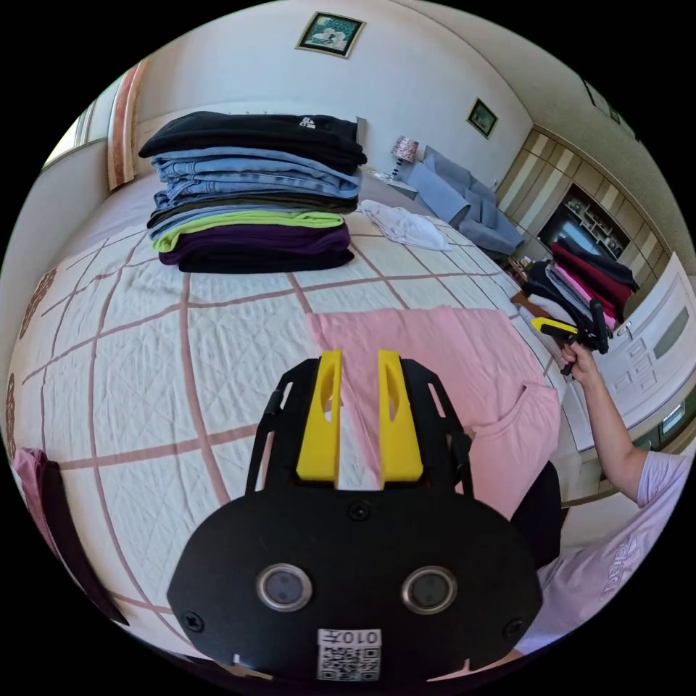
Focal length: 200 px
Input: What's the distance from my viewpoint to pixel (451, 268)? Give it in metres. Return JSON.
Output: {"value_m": 0.562}
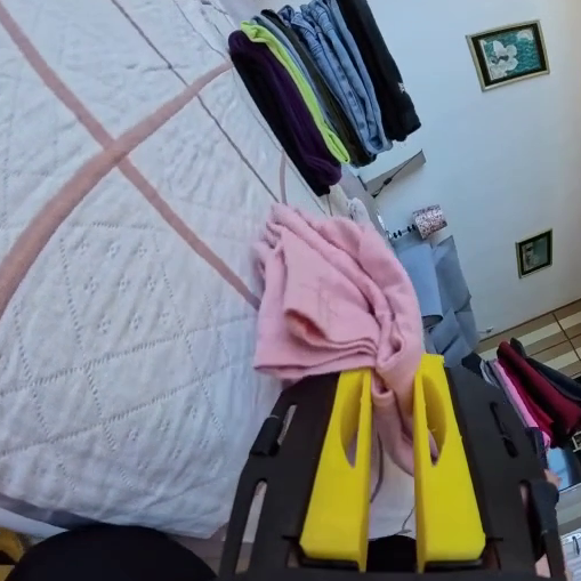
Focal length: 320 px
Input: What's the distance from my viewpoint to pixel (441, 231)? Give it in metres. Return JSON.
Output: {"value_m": 2.544}
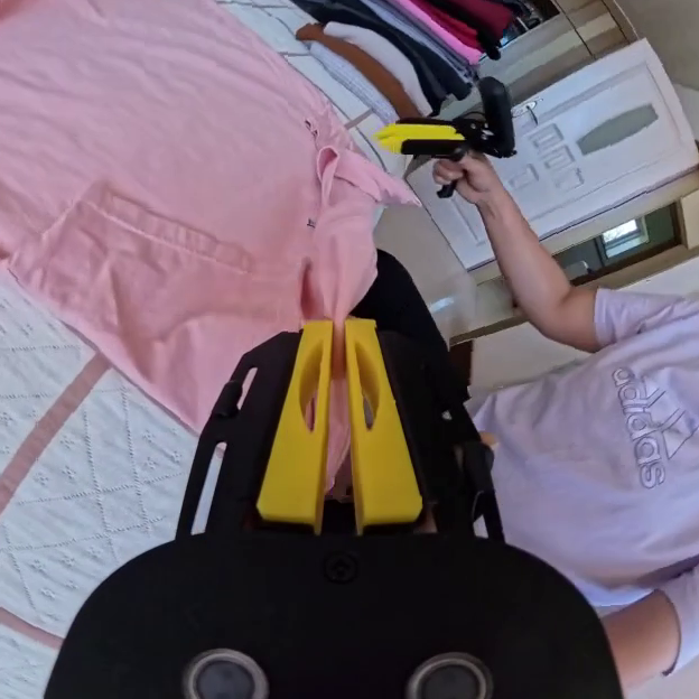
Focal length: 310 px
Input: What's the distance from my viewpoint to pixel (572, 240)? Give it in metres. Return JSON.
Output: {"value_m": 1.817}
